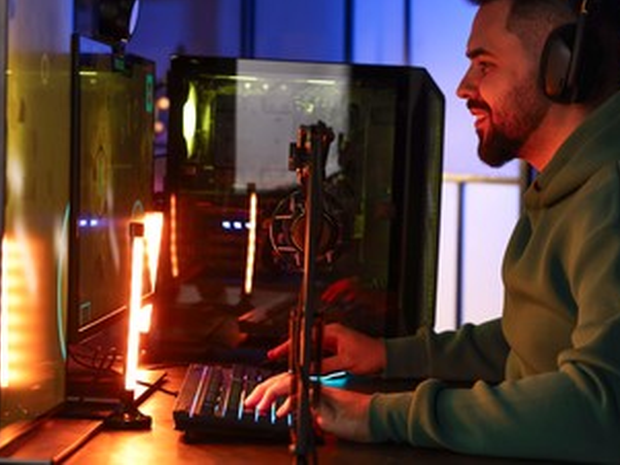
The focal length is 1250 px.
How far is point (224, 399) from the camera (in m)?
1.353
